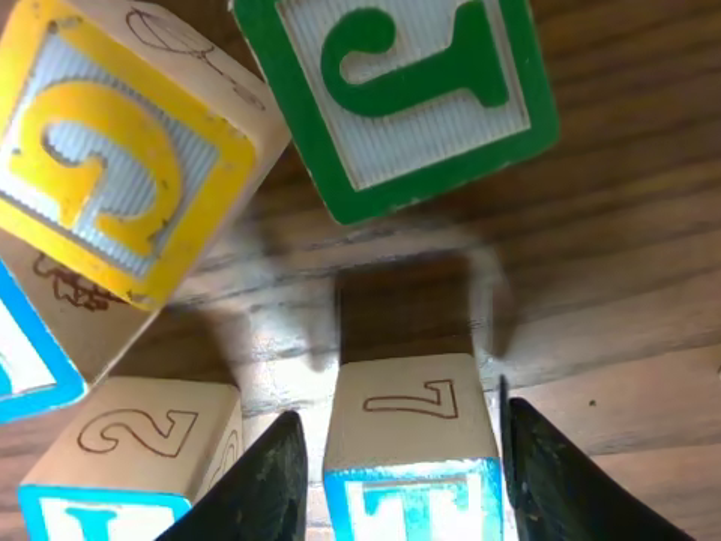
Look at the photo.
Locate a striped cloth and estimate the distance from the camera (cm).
There isn't a striped cloth in this view.
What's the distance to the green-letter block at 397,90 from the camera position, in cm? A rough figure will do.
approximately 5 centimeters
